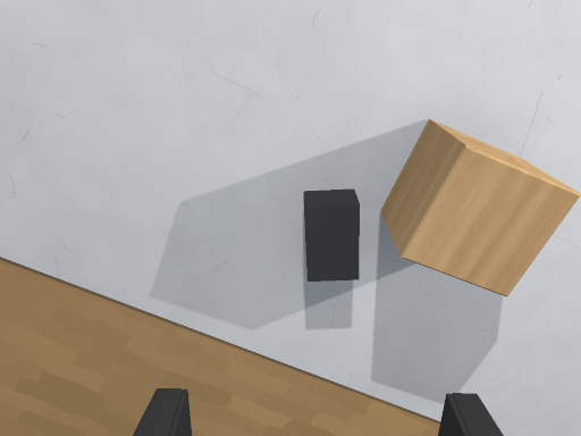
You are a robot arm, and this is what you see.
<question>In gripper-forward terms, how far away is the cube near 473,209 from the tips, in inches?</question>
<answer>Close to 3.0 in.</answer>
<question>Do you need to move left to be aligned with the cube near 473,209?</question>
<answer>No</answer>
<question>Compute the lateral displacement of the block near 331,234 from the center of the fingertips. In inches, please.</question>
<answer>Roughly 0.6 in right.</answer>
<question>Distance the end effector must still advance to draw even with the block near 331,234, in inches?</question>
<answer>Something like 4.5 in.</answer>
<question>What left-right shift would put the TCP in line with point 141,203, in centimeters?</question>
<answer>9.8 cm left, roughly.</answer>
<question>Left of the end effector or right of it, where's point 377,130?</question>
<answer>Easy: right.</answer>
